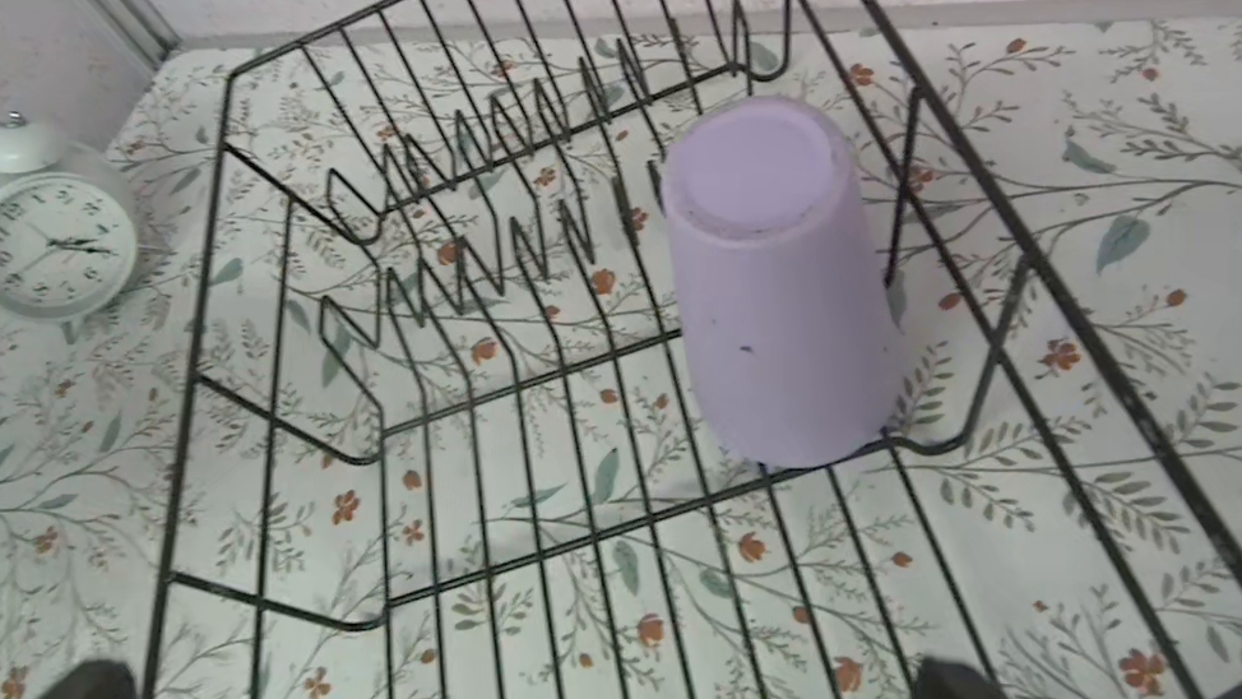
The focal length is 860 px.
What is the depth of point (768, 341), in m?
0.292
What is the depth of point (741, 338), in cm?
29.7
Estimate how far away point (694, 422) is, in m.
0.404
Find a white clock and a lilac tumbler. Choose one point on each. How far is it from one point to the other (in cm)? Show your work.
White clock: pixel (29, 226), depth ≈ 56.4 cm
Lilac tumbler: pixel (778, 268), depth ≈ 26.9 cm
Difference across the image ≈ 40.7 cm
Depth difference = 56.4 − 26.9 = 29.5 cm
Total distance = √(difference across the image² + depth difference²) = √(40.7² + 29.5²) = 50.3 cm
